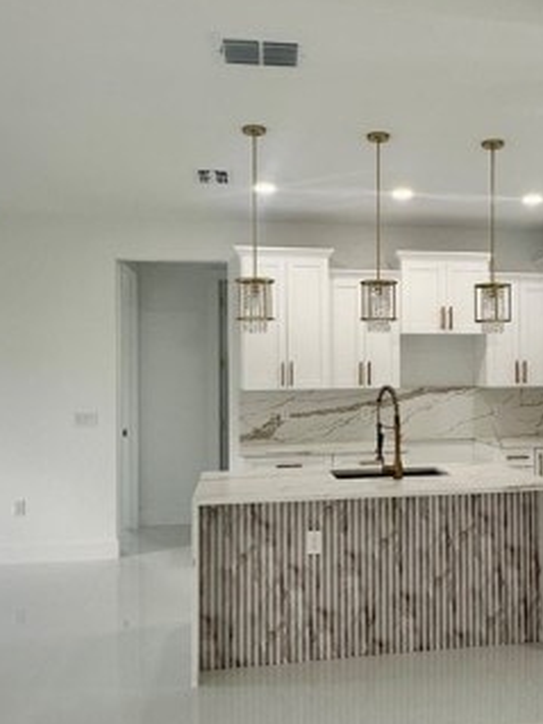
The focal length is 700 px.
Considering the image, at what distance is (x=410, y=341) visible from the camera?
635 centimetres

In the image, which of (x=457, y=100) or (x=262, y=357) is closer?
(x=457, y=100)

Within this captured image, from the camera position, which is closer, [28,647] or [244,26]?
[244,26]

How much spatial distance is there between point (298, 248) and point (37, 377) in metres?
2.46

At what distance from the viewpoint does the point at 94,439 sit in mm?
6257

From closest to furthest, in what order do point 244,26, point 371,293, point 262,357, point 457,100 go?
point 244,26 < point 457,100 < point 371,293 < point 262,357

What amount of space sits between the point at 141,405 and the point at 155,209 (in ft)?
7.56

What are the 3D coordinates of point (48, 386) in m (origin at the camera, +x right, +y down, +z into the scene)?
(-1.81, 0.21, 6.28)

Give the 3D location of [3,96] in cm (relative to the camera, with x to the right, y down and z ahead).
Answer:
(-123, -126, 357)

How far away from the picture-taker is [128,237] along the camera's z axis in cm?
624

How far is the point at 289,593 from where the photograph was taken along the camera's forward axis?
3.85m

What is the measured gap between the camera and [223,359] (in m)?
7.54

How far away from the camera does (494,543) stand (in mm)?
3886

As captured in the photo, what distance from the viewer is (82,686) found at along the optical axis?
143 inches

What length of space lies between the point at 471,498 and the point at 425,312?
7.81ft

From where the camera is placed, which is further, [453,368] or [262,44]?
[453,368]

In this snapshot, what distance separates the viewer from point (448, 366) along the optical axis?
6.35m

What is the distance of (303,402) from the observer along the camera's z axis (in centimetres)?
630

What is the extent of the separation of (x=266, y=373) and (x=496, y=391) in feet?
7.24

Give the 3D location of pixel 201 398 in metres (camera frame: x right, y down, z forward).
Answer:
(-0.67, 0.38, 7.56)

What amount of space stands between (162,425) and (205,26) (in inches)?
212

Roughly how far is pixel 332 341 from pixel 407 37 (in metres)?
3.53

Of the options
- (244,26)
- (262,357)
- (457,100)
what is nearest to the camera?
(244,26)
